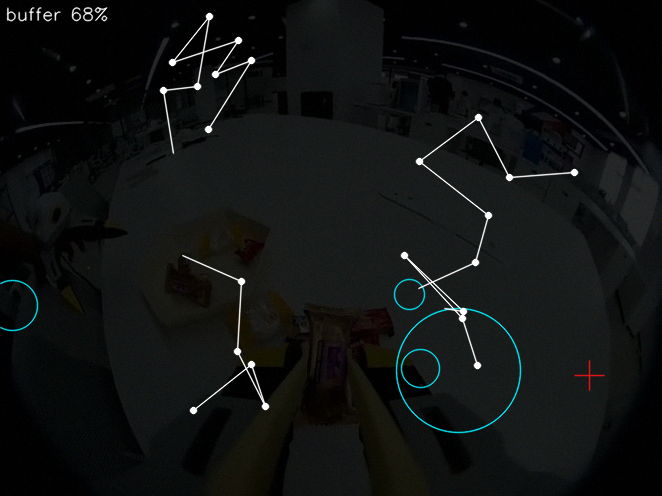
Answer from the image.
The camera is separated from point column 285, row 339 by 22 centimeters.
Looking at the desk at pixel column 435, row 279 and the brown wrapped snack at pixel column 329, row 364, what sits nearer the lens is the brown wrapped snack.
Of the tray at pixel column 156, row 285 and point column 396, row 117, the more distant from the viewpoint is point column 396, row 117.
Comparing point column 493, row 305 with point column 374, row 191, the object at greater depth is point column 374, row 191.
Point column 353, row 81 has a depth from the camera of 228 centimeters.
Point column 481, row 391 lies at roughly 16 centimeters from the camera.
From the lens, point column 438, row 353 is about 20 centimeters away.
